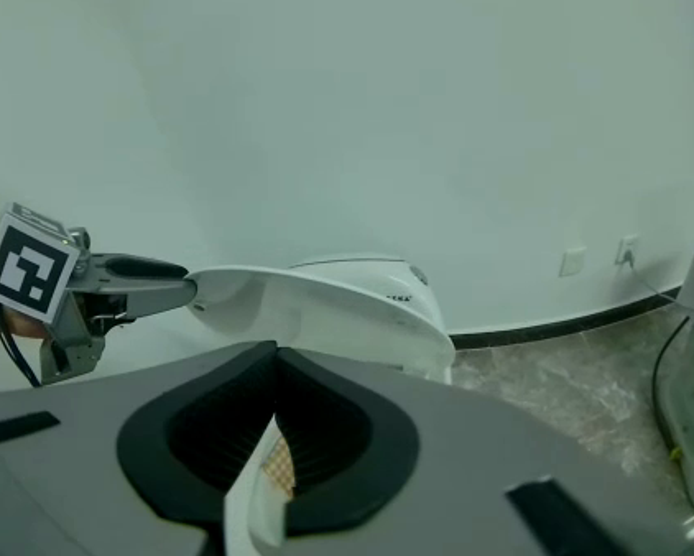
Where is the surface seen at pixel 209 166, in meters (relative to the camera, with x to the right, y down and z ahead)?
(-0.421, -0.339, 0.634)

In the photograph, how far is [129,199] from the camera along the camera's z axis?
0.492 meters

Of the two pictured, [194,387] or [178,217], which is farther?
[178,217]

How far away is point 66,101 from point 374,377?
0.815m

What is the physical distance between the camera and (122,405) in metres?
0.049

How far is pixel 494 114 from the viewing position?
47.1 centimetres

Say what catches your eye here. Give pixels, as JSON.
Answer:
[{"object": "lid", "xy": [321, 308]}]

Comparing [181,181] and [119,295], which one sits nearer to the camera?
[119,295]

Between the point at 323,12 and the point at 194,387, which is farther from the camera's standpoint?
the point at 323,12

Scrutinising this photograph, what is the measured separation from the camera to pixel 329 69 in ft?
1.472

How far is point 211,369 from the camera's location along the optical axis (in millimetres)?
80

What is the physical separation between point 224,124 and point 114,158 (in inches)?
13.24

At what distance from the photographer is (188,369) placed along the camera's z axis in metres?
0.076

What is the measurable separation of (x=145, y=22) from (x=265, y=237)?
0.823 m

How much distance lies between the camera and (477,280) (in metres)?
0.745

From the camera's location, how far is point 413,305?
1.457 feet

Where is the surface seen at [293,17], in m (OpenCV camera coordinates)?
(-0.087, -0.591, 0.366)

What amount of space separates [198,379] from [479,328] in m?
0.944
